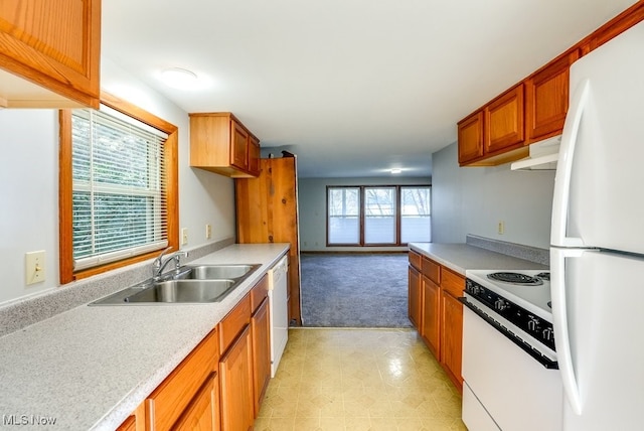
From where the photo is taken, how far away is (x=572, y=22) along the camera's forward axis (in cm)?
120

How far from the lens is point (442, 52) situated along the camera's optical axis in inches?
56.0

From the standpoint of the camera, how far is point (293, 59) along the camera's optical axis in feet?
4.84

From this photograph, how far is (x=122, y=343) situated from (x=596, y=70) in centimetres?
156

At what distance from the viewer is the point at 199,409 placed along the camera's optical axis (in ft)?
3.28

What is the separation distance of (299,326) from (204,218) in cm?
156

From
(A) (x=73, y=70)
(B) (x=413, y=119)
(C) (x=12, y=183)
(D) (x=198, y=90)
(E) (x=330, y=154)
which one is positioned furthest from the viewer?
(E) (x=330, y=154)

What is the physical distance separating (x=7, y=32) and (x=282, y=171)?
2.58m

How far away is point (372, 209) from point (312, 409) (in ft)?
20.7

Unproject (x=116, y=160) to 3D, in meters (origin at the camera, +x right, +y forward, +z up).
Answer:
(-1.13, 1.57, 0.30)

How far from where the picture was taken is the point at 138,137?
1.74 metres

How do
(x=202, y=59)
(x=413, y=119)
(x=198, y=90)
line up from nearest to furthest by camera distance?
(x=202, y=59) < (x=198, y=90) < (x=413, y=119)

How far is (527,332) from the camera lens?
3.85 feet

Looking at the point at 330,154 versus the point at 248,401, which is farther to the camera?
the point at 330,154

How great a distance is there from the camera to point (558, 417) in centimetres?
102

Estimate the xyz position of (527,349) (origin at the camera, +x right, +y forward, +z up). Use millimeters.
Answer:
(823, 1148, -537)

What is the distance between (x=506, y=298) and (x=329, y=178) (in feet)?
21.8

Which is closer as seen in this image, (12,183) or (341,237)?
(12,183)

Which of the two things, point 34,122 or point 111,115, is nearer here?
point 34,122

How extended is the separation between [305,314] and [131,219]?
2354 millimetres

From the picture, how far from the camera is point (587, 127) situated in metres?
0.79

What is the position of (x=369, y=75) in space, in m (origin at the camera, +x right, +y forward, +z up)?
(0.28, 1.66, 0.81)

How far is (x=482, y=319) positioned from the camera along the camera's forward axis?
60.1 inches
